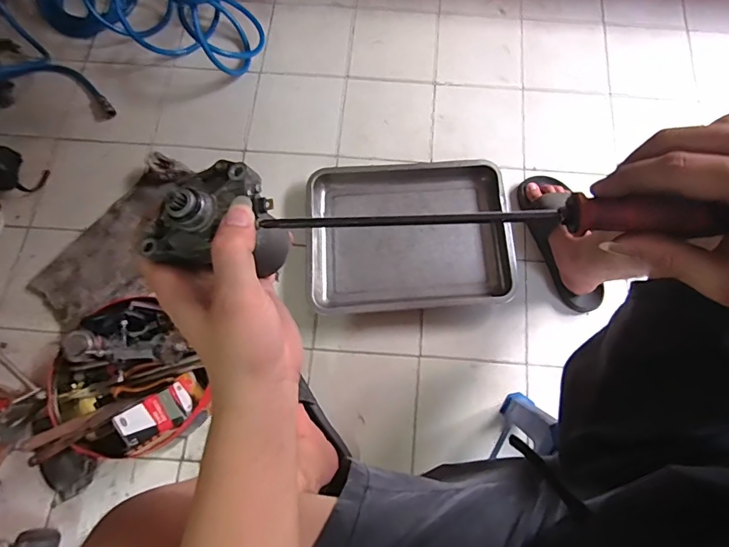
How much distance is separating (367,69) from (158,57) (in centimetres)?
47.1

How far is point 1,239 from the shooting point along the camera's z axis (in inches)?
37.33

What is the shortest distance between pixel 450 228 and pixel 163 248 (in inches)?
26.01

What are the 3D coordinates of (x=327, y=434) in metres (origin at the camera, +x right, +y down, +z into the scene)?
(-0.056, 0.269, 0.794)

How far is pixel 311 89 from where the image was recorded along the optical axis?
3.192 ft

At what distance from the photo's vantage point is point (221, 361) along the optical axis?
0.882 ft

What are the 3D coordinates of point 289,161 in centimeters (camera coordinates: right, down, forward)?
(-15.2, -23.7, 93.5)

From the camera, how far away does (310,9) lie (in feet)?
3.339

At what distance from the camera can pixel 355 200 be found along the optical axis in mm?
903

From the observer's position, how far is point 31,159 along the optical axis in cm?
96.8

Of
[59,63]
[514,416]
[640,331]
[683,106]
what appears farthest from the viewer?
[59,63]

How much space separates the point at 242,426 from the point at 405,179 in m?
0.712

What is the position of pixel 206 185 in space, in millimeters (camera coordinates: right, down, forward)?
(-100, -58, 295)

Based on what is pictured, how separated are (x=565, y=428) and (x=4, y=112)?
1.250m

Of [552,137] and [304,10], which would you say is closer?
[552,137]

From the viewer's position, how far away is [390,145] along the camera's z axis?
927 millimetres

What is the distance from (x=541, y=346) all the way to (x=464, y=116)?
1.639ft

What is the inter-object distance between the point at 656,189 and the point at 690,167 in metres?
0.019

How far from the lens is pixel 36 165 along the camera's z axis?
968 mm

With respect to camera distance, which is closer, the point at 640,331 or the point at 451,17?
the point at 640,331

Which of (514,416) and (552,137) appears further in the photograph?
(552,137)

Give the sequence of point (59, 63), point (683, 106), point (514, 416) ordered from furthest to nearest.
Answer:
point (59, 63) > point (683, 106) > point (514, 416)

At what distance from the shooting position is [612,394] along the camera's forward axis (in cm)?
44.0
